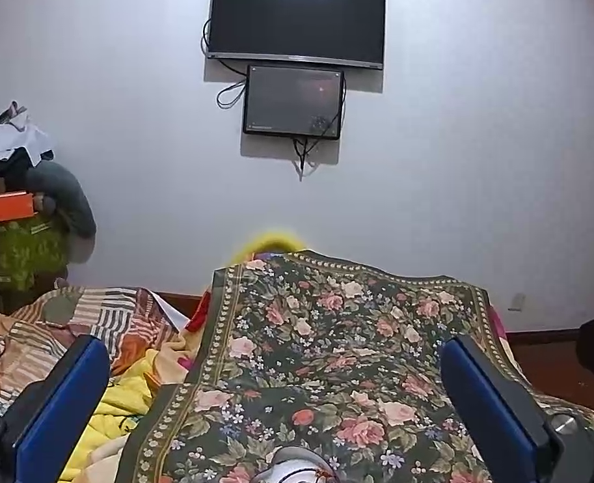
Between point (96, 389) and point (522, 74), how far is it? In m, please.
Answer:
1.97 m.
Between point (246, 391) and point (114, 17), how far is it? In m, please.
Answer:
1.67 m.
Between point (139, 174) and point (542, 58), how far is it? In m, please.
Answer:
1.94 m.
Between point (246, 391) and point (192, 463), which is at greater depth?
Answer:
Point (246, 391).
